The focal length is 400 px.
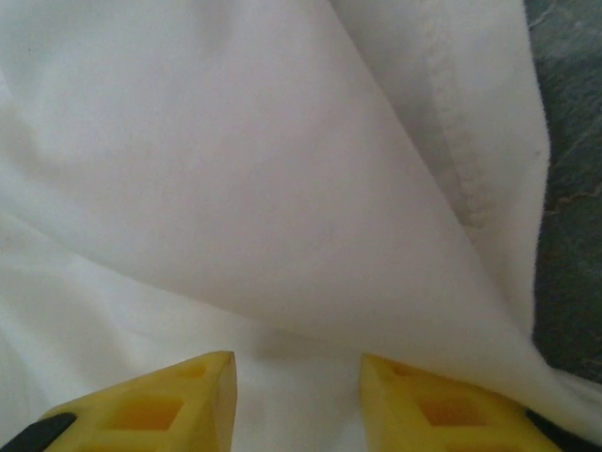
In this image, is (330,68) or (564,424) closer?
(564,424)

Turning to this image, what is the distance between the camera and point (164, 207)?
111mm

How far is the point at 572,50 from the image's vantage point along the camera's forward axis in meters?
0.064

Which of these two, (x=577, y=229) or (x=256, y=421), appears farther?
(x=256, y=421)

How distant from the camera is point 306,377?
0.103 metres

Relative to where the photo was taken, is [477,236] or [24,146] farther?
[24,146]

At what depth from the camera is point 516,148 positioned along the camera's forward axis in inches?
2.78

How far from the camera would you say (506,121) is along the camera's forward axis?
0.231 ft

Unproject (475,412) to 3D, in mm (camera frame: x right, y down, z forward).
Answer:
(29, 31, 68)

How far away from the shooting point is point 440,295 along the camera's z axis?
0.078m

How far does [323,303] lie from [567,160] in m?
0.054

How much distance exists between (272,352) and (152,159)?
0.062 m

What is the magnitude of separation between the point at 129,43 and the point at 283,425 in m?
0.113

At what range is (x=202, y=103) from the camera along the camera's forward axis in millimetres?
101

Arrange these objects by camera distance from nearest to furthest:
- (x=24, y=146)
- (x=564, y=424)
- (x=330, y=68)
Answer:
(x=564, y=424) → (x=330, y=68) → (x=24, y=146)

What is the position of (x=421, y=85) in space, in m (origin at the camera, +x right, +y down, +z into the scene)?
(0.023, -0.027, 0.077)

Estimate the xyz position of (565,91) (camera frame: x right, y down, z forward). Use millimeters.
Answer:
(43, -22, 65)

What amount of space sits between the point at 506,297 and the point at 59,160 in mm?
138

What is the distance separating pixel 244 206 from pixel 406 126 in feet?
0.137

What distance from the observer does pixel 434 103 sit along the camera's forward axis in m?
0.076

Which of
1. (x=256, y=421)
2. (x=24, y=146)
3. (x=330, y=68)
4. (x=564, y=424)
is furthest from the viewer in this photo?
(x=24, y=146)

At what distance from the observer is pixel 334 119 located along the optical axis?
82mm

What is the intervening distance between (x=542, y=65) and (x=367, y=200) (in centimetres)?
3.8
